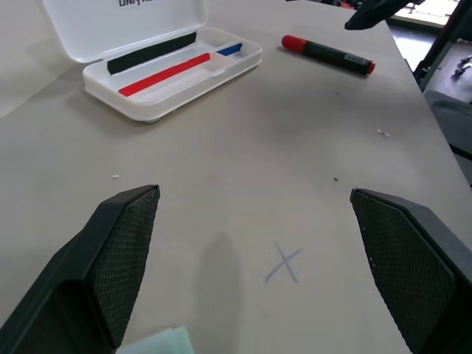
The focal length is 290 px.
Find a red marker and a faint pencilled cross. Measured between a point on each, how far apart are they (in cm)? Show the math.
Red marker: at (327, 53), depth ~ 40.3 cm
Faint pencilled cross: at (285, 260), depth ~ 18.4 cm
Difference across the image ~ 24.5 cm
Depth difference = 40.3 - 18.4 = 21.9 cm
Straight-line distance = sqrt(difference across the image**2 + depth difference**2) = sqrt(24.5**2 + 21.9**2) = 32.9 cm
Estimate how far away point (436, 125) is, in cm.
33.7
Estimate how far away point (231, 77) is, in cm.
33.7
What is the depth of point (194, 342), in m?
0.147
